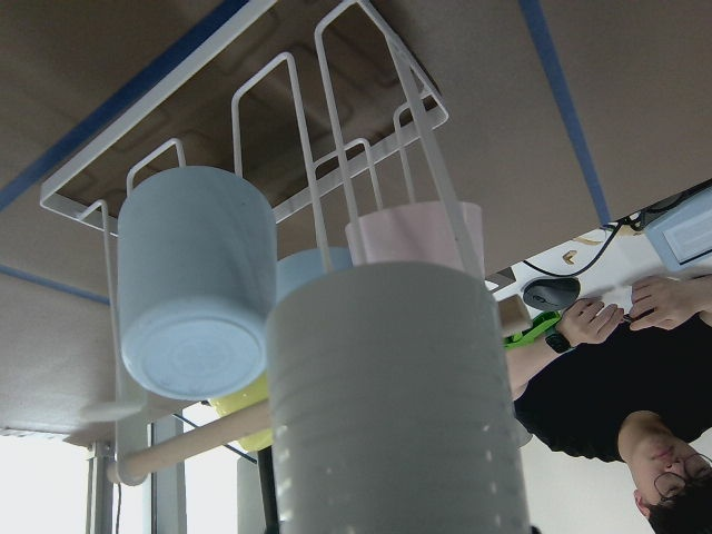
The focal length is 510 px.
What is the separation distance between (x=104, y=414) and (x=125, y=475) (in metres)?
0.067

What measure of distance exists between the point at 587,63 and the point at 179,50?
0.244 m

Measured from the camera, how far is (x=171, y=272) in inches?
7.55

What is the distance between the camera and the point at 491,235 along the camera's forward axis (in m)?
0.486

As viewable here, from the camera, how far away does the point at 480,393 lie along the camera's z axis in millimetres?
104

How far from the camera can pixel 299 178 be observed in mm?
365

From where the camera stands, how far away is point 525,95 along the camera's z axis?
335 mm

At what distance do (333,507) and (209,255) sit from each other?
0.417ft

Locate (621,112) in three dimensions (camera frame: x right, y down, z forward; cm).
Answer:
(19.0, -11.0, 36.9)

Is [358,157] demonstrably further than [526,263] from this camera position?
No

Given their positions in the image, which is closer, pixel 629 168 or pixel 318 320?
pixel 318 320

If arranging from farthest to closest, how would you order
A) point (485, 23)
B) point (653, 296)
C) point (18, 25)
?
point (653, 296) > point (485, 23) > point (18, 25)

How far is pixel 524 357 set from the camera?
110.2 centimetres

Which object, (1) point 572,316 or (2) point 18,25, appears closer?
(2) point 18,25

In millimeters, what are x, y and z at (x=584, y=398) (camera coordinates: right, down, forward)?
(539, 317, 1219)

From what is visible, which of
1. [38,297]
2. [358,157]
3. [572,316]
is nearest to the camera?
[358,157]

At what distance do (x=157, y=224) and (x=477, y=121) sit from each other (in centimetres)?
22.8

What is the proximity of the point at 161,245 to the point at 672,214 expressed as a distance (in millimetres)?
693

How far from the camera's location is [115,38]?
0.248 meters

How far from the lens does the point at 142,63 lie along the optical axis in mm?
263

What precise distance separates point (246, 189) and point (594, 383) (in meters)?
1.192

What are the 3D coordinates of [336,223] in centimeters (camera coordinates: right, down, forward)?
(-1.7, -3.4, 41.9)

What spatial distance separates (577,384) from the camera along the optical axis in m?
1.226
